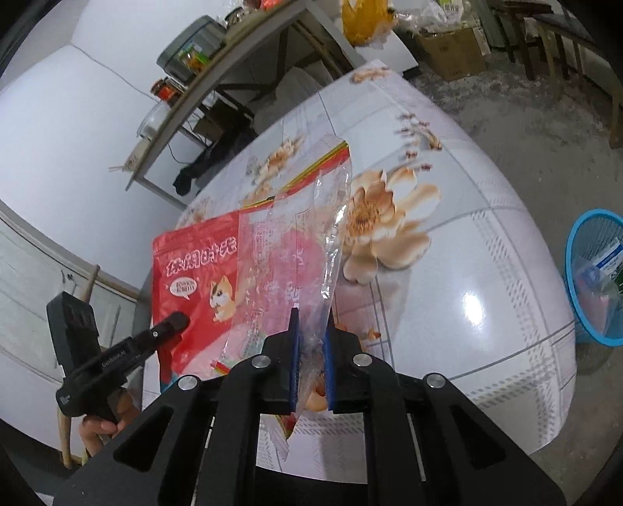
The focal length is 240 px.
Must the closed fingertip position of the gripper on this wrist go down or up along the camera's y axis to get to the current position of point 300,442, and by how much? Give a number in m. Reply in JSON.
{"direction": "down", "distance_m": 0.095}

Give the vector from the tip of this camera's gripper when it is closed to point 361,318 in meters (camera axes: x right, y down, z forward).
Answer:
(0.034, 0.004, 0.025)

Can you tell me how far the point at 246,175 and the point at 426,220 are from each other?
0.367 m

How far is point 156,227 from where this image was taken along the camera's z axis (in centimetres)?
145.6

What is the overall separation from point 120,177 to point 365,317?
1905mm

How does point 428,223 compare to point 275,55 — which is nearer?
point 428,223

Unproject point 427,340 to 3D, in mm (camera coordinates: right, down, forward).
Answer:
(68, 48, 119)

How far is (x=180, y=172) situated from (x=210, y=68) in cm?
70.5

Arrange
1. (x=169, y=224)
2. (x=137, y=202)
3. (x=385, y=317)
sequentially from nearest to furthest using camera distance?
1. (x=385, y=317)
2. (x=137, y=202)
3. (x=169, y=224)

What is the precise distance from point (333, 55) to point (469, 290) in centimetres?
155.3

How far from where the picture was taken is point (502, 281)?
0.337ft

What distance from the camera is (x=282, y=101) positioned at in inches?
41.31

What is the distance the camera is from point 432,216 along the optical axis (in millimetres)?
151

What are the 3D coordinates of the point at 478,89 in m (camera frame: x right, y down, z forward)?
(0.806, -0.799, 0.704)

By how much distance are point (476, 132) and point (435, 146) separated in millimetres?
798

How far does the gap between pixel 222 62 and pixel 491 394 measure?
0.878 m

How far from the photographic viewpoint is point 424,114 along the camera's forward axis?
206mm

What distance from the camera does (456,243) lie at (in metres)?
0.132

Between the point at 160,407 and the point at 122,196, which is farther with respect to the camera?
the point at 122,196

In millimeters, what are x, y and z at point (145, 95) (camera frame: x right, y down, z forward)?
(-1606, -1582, 1517)

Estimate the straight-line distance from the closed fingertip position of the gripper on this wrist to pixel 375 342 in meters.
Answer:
0.045

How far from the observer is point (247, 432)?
4.6 centimetres

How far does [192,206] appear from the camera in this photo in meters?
0.634

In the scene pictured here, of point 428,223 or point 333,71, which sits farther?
point 333,71

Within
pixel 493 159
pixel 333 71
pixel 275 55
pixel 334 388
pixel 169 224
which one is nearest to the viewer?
pixel 334 388

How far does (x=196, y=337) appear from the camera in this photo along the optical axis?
0.689 feet

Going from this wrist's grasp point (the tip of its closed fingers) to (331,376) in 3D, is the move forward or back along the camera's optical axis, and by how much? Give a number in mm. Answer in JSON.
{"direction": "back", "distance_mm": 59}
